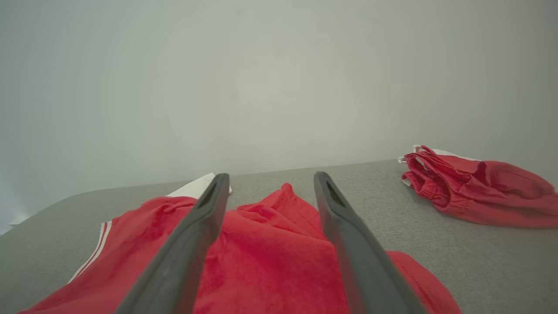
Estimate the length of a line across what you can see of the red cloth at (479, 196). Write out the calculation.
Real span: about 7.5 cm
Edges: (474, 222), (487, 161)
Span in pixels = sqrt((487 - 474)^2 + (222 - 161)^2) = 62 px
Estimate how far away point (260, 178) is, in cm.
44.9
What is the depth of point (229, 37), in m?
0.53
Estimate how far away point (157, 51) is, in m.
0.56
